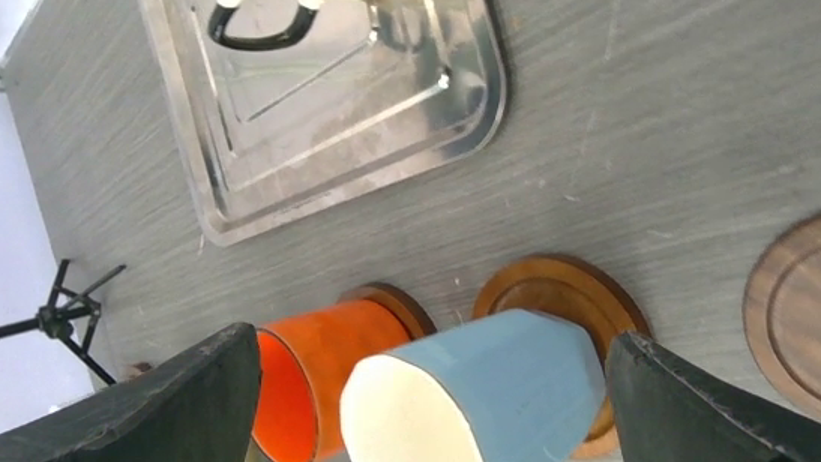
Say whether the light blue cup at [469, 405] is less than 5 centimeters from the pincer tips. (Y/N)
N.
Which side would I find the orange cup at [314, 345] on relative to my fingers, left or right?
Left.
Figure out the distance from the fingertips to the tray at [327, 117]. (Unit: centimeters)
Approximately 31.8 centimeters.
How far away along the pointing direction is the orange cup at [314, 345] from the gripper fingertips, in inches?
Approximately 4.5 inches.
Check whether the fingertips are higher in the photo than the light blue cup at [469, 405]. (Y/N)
Y.
